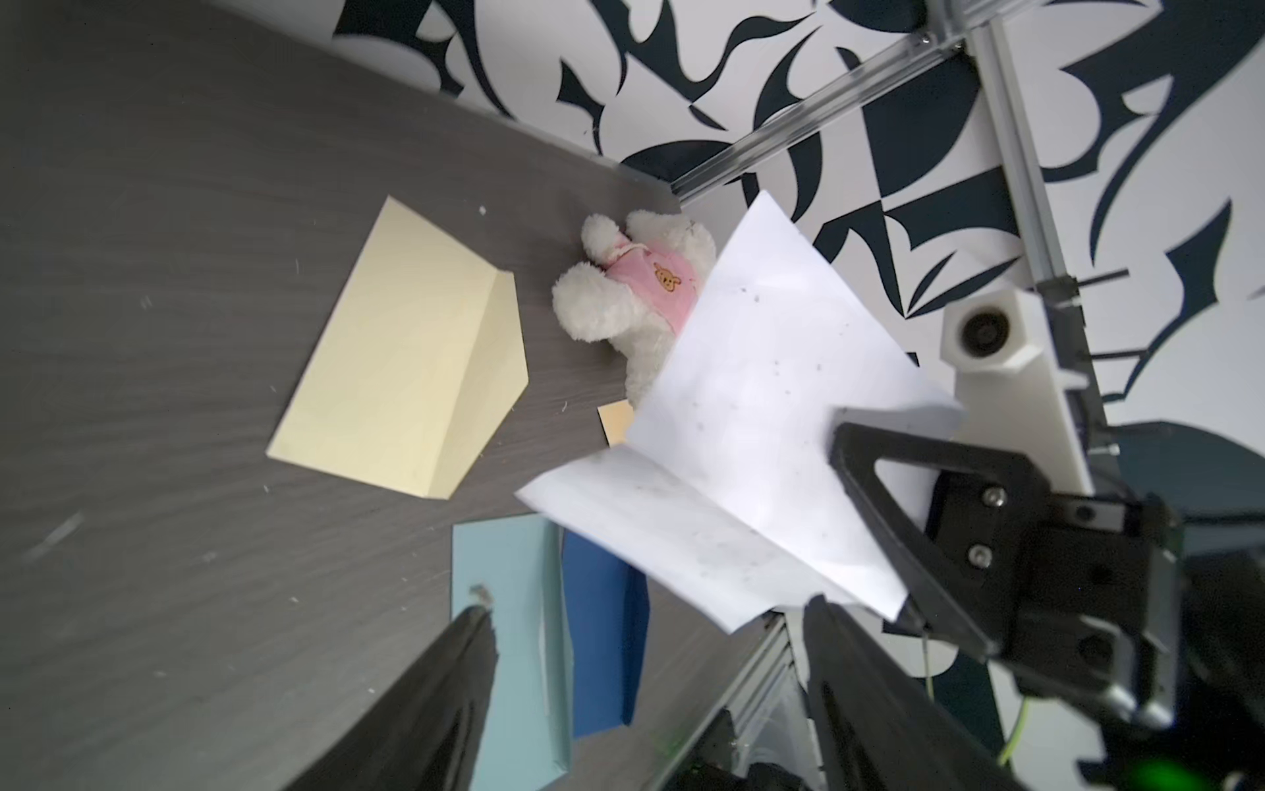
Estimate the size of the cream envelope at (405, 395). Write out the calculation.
True size ≈ 22.4 cm
Edges: (364, 482), (474, 253)
Apparent size = √((474 − 364)² + (482 − 253)²) = 254 px
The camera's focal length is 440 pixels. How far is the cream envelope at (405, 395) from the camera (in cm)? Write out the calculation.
Depth = focal length × true size / apparent size = 440 × 22.4 / 254 = 38.8 cm
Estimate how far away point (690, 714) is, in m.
0.55
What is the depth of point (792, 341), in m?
0.14
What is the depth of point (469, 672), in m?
0.08
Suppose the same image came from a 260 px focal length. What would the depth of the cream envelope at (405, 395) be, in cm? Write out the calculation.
Depth = focal length × true size / apparent size = 260 × 22.4 / 254 = 22.9 cm
